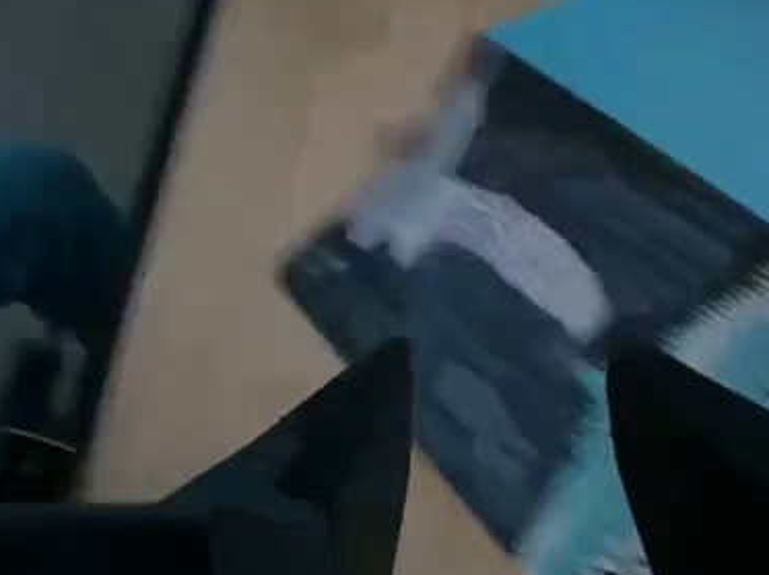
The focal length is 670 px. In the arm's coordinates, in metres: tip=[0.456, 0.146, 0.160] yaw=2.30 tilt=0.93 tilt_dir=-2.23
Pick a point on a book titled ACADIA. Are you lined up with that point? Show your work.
Book titled ACADIA: pixel (724, 174)
Going straight down, the gripper lands at: (579, 523)
Gap right in the picture ≈ 0.077 m
Gap up in the picture ≈ 0.137 m
Picture right, in the arm's axes = (cos(yaw), sin(yaw)) = (cos(2.30), sin(2.30)) = (-0.666, 0.746)
Picture up, in the arm's axes = (-sin(yaw), cos(yaw)) = (-0.746, -0.666)
Move = gap right * picture right + gap up * picture up = 0.077 * (-0.666, 0.746) + 0.137 * (-0.746, -0.666) = (-0.153, -0.034) m
New position = tip + move = (0.456, 0.146) + (-0.153, -0.034) = (0.303, 0.112) m
Distance to move = sqrt((-0.153)^2 + (-0.034)^2) = 0.157 m
Lined up (within 0.02 m)? 0.157 >= 0.02, so no
